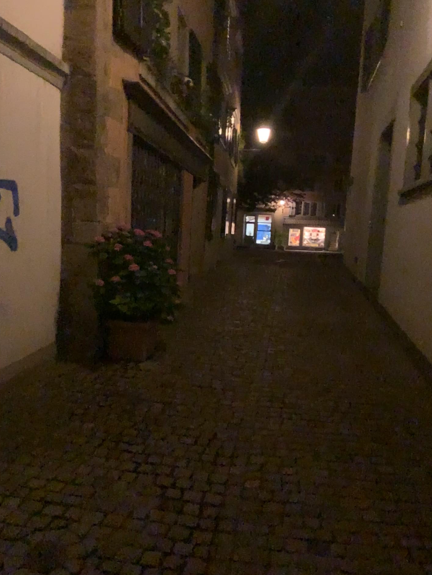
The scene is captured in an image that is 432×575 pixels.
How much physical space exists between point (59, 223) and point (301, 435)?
9.16ft

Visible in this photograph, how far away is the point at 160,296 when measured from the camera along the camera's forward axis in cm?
469

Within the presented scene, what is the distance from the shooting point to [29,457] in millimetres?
2898

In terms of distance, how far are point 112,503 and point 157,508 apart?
0.24m

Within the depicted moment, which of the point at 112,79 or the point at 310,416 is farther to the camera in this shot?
the point at 112,79

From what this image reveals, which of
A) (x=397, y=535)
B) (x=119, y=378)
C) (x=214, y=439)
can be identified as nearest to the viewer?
(x=397, y=535)

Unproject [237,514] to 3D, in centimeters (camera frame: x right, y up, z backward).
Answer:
(11, -117, -251)

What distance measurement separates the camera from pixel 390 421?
11.7 feet

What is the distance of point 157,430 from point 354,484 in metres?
1.33

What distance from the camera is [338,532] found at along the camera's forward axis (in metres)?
2.36

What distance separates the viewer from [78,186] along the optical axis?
4.45 metres

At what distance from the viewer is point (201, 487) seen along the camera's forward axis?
2.73 m

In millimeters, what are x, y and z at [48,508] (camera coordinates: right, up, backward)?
(-850, -1118, -2466)

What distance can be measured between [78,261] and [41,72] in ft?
5.36

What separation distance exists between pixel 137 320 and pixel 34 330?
973 mm

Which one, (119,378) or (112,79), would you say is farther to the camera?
(112,79)

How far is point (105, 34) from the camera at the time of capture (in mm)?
4493

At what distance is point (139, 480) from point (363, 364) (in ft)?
9.32

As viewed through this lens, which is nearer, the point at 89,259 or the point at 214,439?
the point at 214,439

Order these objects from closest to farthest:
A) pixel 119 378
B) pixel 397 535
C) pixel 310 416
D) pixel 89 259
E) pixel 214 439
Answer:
pixel 397 535
pixel 214 439
pixel 310 416
pixel 119 378
pixel 89 259

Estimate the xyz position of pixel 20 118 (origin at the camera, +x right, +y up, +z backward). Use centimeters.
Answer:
(-151, 131, -372)

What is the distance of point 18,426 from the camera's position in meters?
3.25

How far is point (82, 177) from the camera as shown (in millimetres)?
4473
